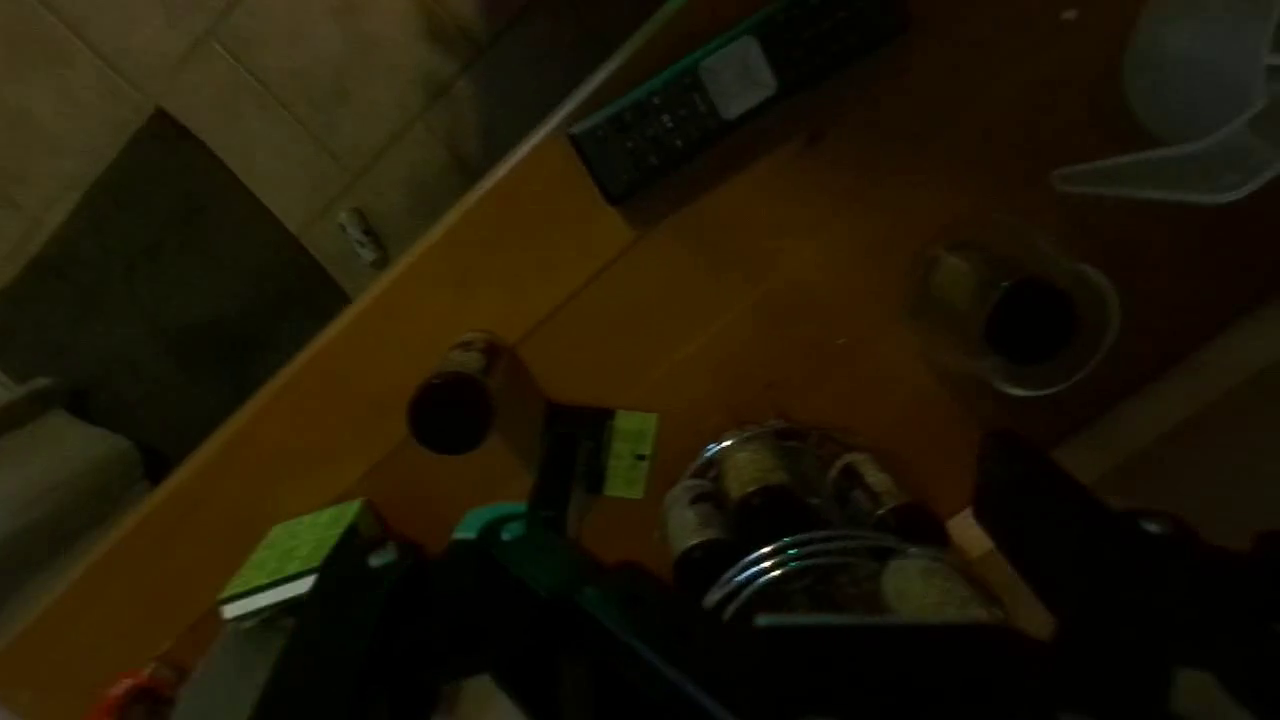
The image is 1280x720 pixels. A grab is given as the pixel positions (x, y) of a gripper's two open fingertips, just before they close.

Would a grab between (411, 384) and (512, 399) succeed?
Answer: Yes

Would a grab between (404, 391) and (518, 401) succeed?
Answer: Yes

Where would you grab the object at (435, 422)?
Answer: [[404, 371], [516, 416]]

